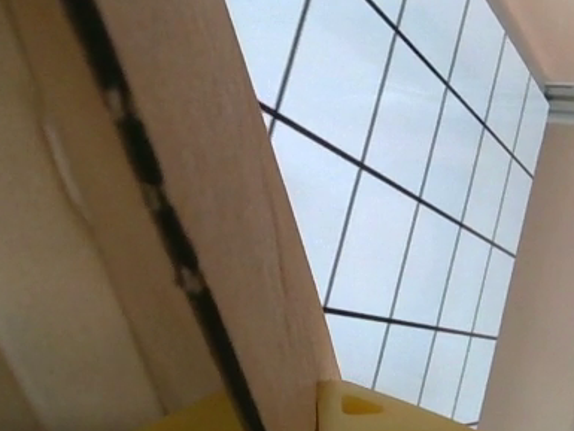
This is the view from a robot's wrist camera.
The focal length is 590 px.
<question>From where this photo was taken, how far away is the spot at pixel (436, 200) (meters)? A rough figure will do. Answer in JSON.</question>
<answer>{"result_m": 0.51}</answer>
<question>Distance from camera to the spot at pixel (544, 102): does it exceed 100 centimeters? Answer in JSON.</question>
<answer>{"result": false}</answer>
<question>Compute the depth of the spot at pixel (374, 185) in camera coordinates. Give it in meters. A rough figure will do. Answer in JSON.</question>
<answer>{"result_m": 0.42}</answer>
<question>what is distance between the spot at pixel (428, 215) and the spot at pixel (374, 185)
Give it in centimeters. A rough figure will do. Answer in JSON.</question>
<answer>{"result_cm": 10}</answer>
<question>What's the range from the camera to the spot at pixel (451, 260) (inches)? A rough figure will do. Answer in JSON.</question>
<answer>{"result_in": 22}</answer>
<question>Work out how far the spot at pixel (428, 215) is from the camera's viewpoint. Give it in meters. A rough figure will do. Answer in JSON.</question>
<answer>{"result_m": 0.50}</answer>
